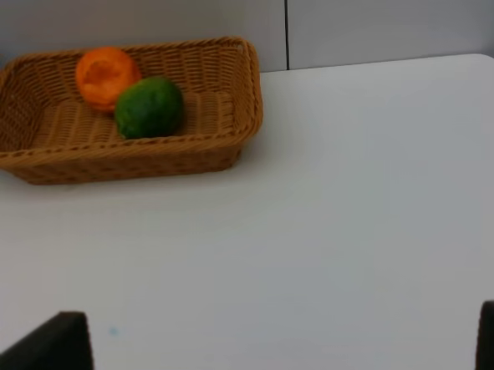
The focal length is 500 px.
How far should I advance the hand so its fingertips are level with the tan basket at <50, 163> in metres?
Answer: 0.363m
right of the claw: the tan basket at <50, 163>? Answer yes or no.
Answer: No
